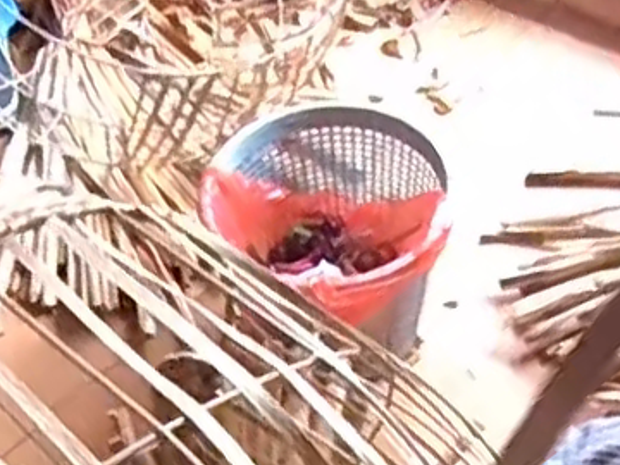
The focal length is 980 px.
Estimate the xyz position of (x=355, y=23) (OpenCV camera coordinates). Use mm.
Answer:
(66, -299, 1427)

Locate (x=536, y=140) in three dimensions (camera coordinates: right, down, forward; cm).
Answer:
(29.7, -12.0, 128.8)

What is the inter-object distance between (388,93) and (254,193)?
1.243ft

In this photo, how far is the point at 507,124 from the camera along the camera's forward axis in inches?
51.40

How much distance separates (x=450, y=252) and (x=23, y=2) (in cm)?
80.2

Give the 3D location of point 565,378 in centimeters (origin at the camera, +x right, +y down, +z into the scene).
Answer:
(7.2, 4.1, 27.1)

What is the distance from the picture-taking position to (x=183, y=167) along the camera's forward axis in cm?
125.4

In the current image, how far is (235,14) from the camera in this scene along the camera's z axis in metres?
1.46

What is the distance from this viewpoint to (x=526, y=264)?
1118 millimetres

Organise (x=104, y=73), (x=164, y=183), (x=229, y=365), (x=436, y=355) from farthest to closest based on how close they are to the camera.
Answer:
(x=104, y=73) > (x=164, y=183) > (x=436, y=355) > (x=229, y=365)

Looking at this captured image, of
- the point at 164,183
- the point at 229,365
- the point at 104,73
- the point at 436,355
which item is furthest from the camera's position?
the point at 104,73

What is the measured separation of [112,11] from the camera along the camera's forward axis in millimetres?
1473

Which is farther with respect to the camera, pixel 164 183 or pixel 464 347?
pixel 164 183

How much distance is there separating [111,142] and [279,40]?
0.29 meters

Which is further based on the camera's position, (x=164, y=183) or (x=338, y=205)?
(x=164, y=183)

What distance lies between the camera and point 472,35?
1.39m

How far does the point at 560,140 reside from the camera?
1279 millimetres

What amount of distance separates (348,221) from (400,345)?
0.15m

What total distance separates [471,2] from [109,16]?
52.8 centimetres

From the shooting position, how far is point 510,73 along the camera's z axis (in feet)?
4.35

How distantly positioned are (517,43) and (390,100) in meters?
0.19

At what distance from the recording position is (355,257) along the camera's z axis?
1.04 m

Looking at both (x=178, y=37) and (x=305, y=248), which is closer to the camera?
(x=305, y=248)
